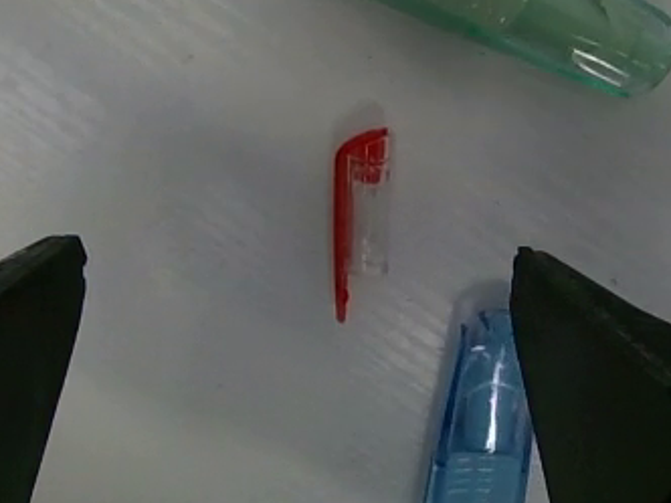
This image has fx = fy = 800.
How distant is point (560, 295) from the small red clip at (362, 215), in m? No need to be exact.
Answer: 0.08 metres
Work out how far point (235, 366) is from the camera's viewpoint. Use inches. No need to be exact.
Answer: 8 inches
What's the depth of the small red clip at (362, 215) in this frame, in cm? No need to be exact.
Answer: 19 centimetres
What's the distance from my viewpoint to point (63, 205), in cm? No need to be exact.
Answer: 19 centimetres
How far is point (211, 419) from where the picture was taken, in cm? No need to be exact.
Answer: 22 centimetres
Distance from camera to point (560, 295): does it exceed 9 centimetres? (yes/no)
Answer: yes
